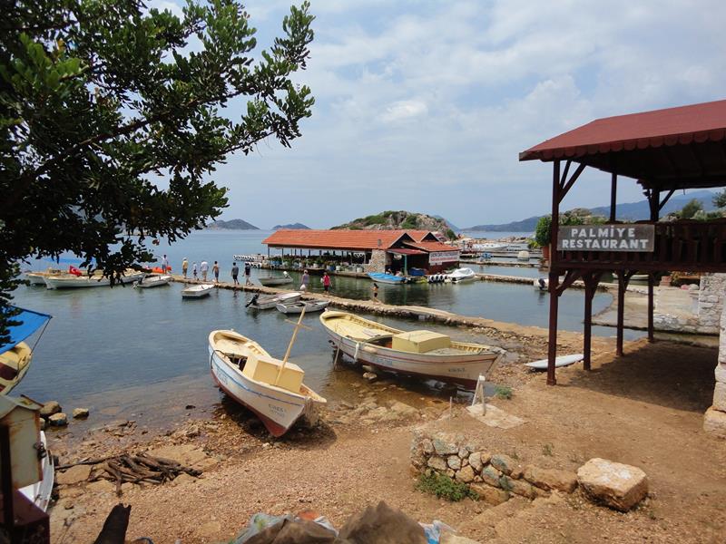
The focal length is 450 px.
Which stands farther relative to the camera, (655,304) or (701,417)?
(655,304)

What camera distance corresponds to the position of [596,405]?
10172mm

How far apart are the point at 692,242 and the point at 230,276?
157 ft

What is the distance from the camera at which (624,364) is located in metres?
13.5

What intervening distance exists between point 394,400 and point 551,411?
591cm

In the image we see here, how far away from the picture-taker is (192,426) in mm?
12836

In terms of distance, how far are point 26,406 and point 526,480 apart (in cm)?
682

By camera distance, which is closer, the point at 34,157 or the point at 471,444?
the point at 34,157

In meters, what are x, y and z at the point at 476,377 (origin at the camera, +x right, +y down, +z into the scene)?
(3.68, 3.42, 14.46)

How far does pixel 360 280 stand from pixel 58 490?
36.0 m

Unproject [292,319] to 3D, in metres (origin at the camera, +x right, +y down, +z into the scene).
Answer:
(-4.44, 3.01, 28.23)

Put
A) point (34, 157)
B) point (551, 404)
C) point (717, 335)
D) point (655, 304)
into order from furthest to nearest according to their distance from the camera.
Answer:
point (655, 304) > point (717, 335) > point (551, 404) > point (34, 157)

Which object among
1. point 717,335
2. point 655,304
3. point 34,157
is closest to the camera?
point 34,157

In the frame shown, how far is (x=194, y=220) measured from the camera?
489 centimetres

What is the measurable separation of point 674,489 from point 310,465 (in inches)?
262

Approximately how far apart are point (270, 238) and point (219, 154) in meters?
54.2

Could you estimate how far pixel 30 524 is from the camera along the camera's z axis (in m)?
3.90

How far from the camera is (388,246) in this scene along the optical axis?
4631 cm

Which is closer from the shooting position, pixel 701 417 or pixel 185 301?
pixel 701 417

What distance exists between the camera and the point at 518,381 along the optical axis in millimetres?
15781

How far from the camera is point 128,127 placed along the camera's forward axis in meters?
4.47

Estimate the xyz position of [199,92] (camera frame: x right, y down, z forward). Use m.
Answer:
(-1.68, -1.84, 4.60)

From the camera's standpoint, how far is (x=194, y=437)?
12219mm
